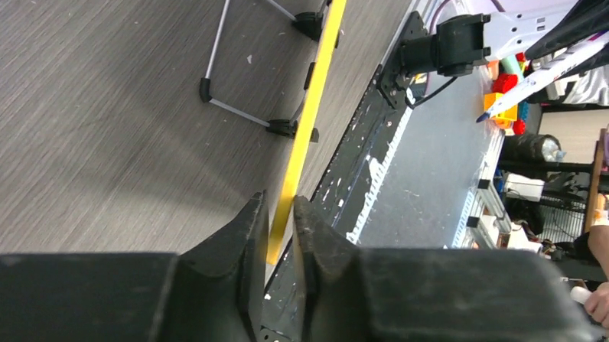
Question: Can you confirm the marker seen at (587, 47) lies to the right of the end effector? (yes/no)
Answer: Yes.

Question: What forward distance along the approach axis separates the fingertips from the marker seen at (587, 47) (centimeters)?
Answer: About 8.2 cm.

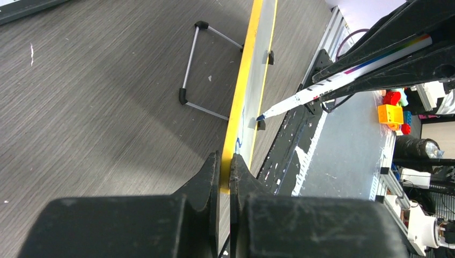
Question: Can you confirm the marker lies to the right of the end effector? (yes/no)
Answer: Yes.

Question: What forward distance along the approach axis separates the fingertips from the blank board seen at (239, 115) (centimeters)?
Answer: About 1.2 cm.

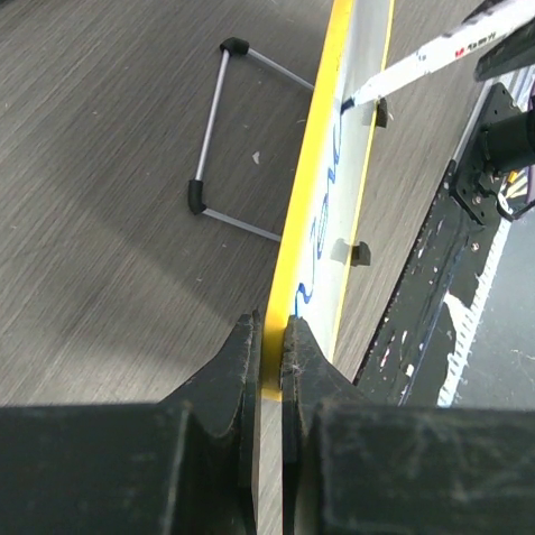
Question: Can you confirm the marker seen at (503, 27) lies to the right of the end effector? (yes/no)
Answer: Yes.

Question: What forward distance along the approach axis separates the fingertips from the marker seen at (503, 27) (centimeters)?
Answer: About 8.9 cm.

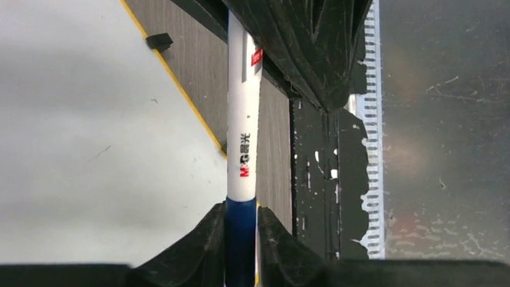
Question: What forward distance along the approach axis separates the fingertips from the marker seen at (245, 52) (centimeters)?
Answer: About 0.8 cm.

